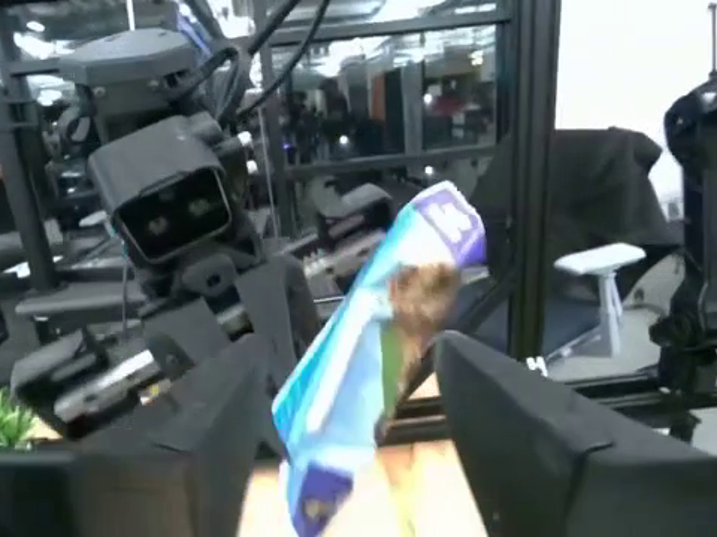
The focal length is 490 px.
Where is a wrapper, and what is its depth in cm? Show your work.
Position in the image: (333, 404)
Edges: (326, 327), (406, 380)
Apparent size = √((406 - 326)² + (380 - 327)²) = 96 px
Actual size ≈ 2.9 cm
Depth = focal length · actual size / apparent size = 490 · 2.9 / 96 = 14.8 cm
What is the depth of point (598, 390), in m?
0.695
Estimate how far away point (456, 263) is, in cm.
14.1
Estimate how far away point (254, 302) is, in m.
0.209
